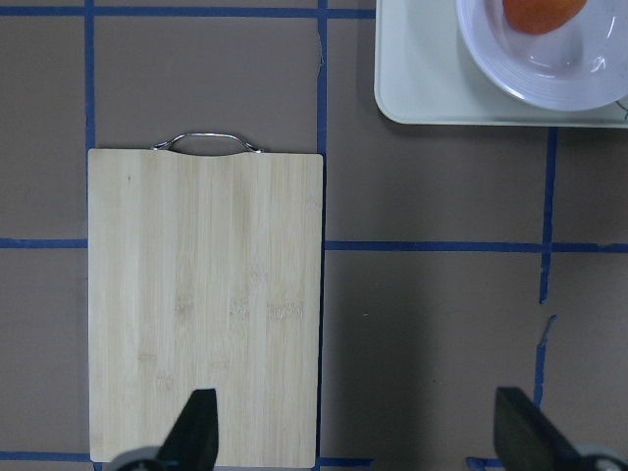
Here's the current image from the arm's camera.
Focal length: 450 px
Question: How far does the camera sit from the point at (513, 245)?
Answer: 19.0 inches, roughly.

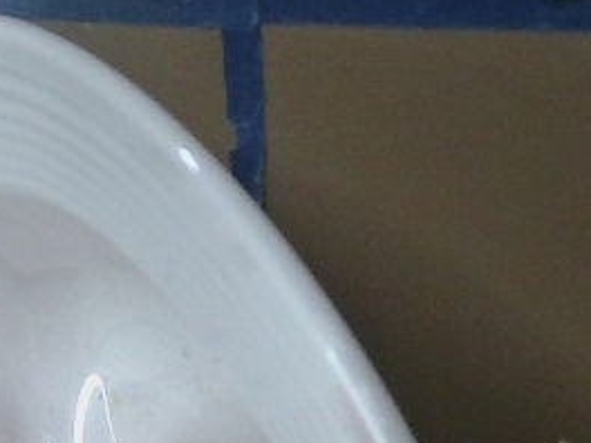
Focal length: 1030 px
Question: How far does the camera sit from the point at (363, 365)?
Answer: 4.7 inches, roughly.

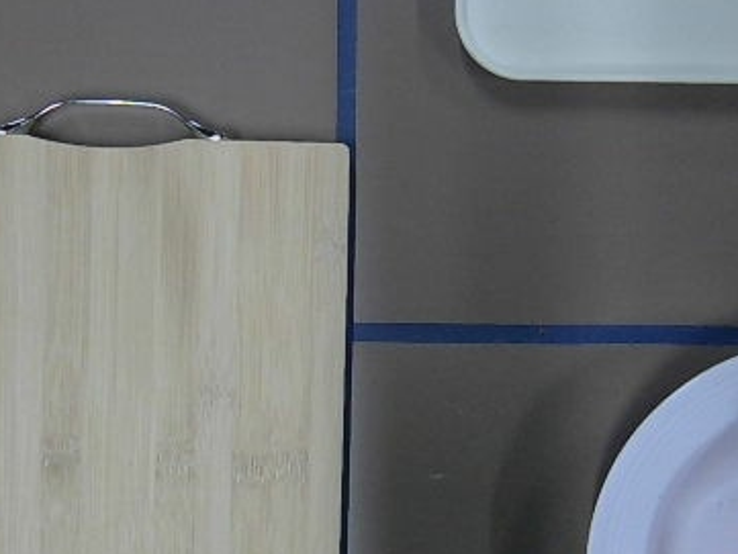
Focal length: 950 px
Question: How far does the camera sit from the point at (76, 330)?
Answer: 18.3 inches, roughly.

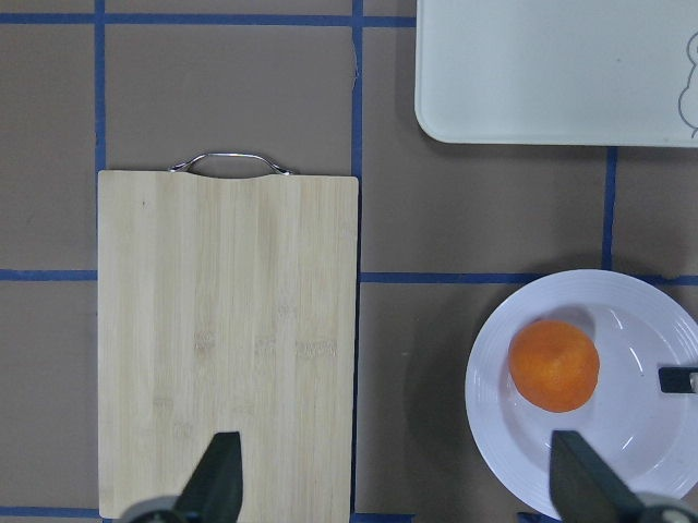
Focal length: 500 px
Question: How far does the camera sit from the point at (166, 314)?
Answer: 18.6 inches, roughly.

